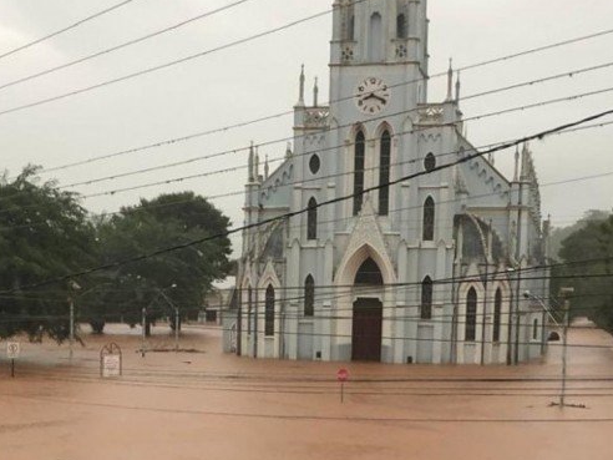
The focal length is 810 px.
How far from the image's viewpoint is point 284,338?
48.7m

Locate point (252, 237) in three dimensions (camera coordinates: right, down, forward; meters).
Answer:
(-3.57, 0.50, 52.90)

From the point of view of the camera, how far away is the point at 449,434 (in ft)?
80.0

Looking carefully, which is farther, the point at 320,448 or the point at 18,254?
the point at 18,254

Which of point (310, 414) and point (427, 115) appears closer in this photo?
point (310, 414)

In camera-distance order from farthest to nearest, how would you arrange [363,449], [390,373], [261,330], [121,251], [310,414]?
[121,251]
[261,330]
[390,373]
[310,414]
[363,449]

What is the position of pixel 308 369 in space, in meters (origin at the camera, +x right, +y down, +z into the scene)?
(0.10, 7.48, 43.04)

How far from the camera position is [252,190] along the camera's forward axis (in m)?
53.4

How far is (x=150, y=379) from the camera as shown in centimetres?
3690

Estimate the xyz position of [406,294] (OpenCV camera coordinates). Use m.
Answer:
(5.95, 3.86, 48.22)

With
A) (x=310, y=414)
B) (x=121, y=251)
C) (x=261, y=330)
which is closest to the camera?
(x=310, y=414)

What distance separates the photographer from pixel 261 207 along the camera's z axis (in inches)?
2100

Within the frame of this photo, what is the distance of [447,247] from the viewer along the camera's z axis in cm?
4774

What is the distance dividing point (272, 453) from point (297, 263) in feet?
94.0

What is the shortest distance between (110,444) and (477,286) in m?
30.3

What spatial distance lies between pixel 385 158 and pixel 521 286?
11931mm

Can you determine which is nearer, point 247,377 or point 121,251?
point 247,377

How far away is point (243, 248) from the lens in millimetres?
52849

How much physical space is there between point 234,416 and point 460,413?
824 centimetres

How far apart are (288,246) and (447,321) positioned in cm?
1059

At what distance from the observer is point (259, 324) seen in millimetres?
49526

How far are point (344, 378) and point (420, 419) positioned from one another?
376 centimetres

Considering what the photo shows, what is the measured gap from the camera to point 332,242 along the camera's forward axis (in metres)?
48.8
